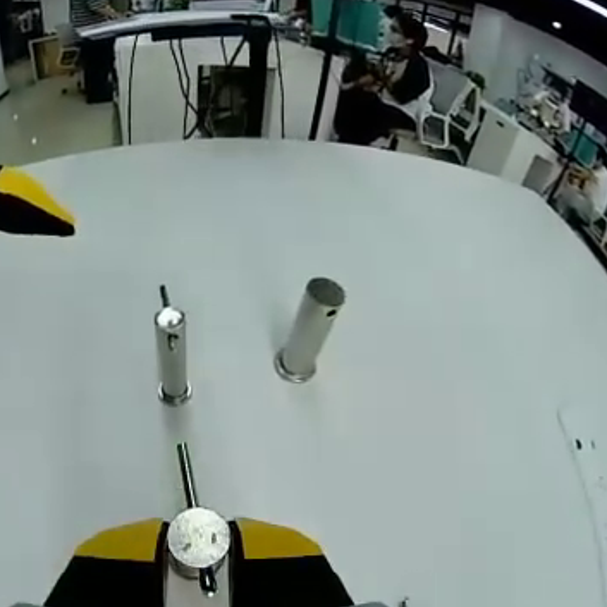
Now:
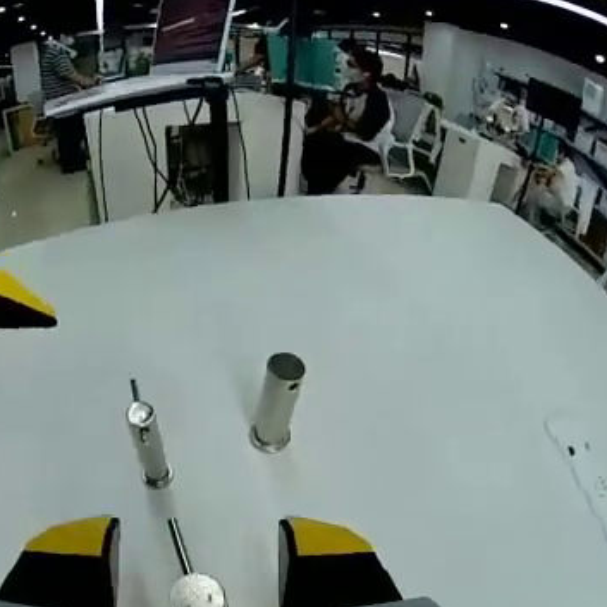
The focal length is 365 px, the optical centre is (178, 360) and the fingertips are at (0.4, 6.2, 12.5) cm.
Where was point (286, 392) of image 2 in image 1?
[322, 319]
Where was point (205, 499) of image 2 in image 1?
[222, 424]
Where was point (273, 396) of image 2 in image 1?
[307, 321]
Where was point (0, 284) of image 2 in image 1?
[17, 185]
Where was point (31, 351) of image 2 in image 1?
[49, 260]
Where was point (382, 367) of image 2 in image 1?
[409, 317]
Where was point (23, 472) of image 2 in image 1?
[31, 381]
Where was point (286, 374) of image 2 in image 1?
[326, 298]
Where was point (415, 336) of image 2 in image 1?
[442, 295]
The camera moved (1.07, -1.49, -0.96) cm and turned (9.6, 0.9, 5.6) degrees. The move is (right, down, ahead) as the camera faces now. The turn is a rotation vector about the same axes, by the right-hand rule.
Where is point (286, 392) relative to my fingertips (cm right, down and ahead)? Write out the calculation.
In image 1: (322, 319)
Lens distortion: too large to triangulate
Depth ≈ 17.5 cm
Right of the camera = (x - centre x) × depth / focal length = (286 - 178) × 17.5 / 365 = 5.2 cm
Down from the camera = (y - centre y) × depth / focal length = (392 - 360) × 17.5 / 365 = 1.5 cm
From the fingertips = (right, down, depth) - fingertips = (5.2, 1.5, 17.5) - (0.4, 6.2, 12.5) = (4.8, -4.7, 5.0) cm
Between the fingers? no
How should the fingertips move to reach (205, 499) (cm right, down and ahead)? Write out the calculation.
In image 1: (222, 424)
Lens distortion: small
With the camera's turn undone = (222, 424) rotated by (-9.6, -0.9, -5.6) degrees = (227, 485)
Disparity in x = 227 - 205 = 22 px
Pixels from centre = 227 - 178 = 49 px
Depth = (focal length × move right - pixels from centre × move ahead) / disparity = (365 × 1.07 - 49 × (-0.96)) / 22 = (390.55 - (-47.04)) / 22 = 437.59 / 22 = 19.9 cm
Right of the camera ≈ 1.6 cm
Down from the camera ≈ 8.0 cm
From the fingertips = (right, down, depth) - fingertips = (1.6, 8.0, 19.9) - (0.4, 6.2, 12.5) = (1.2, 1.8, 7.4) cm
Between the fingers? no
